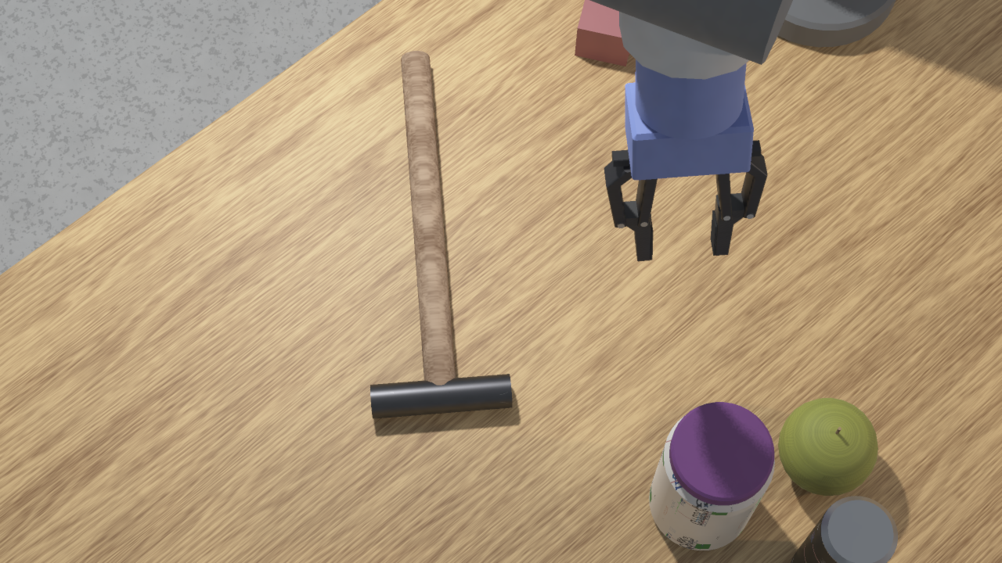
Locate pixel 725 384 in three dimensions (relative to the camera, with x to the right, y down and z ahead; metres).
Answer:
(0.179, 0.082, 1.289)

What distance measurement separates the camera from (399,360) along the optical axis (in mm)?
1294

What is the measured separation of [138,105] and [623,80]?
3.072 feet

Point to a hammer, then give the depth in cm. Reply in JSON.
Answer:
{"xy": [431, 276], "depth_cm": 129.5}

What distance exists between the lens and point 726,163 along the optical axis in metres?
0.98

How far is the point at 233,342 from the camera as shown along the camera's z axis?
129.9 centimetres

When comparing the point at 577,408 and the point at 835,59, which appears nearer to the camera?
the point at 577,408

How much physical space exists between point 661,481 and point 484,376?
0.590ft

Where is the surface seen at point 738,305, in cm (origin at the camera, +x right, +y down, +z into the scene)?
(19.4, 2.0, 131.6)

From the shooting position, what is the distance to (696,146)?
0.96 metres

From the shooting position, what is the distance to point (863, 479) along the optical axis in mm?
1215

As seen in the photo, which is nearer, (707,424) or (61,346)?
(707,424)

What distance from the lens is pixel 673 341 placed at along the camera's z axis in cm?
130.3

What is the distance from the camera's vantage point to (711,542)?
1205 mm

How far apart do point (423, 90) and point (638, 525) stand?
0.41m

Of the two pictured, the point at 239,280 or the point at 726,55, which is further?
the point at 239,280

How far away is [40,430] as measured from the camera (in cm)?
126.7

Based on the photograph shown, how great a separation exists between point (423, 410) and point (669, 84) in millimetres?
431
